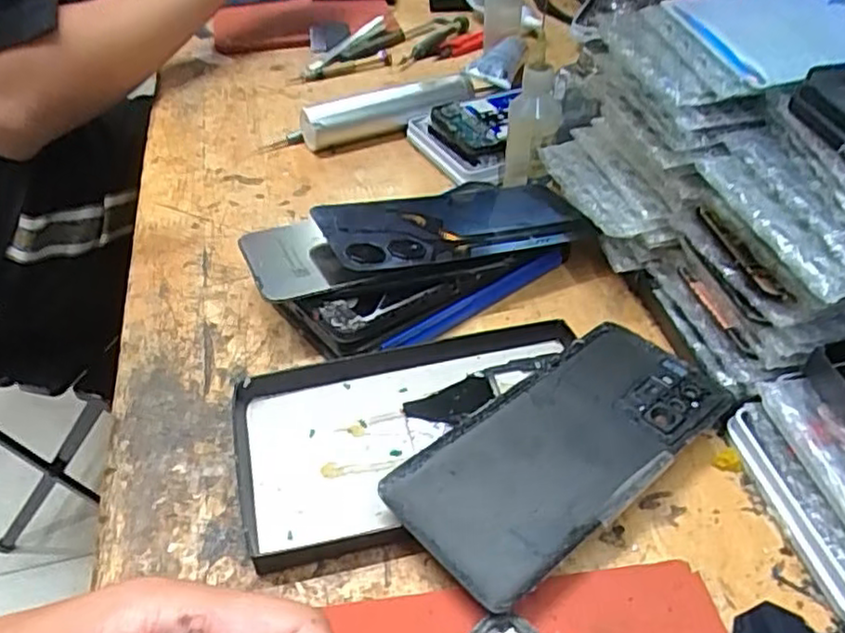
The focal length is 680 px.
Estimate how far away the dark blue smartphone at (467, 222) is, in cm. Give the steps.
Opposite edges: (327, 242), (574, 207)
Actual size parallel to the image plane: about 14.9 cm
Apparent size = sqrt((574 - 327)^2 + (242 - 207)^2) = 249 px
Depth = focal length * actual size / apparent size = 680 * 14.9 / 249 = 40.7 cm
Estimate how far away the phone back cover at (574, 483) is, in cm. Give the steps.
Opposite edges: (438, 564), (675, 356)
Actual size parallel to the image plane: about 13.7 cm
Apparent size = sqrt((675 - 438)^2 + (564 - 356)^2) = 315 px
Depth = focal length * actual size / apparent size = 680 * 13.7 / 315 = 29.6 cm
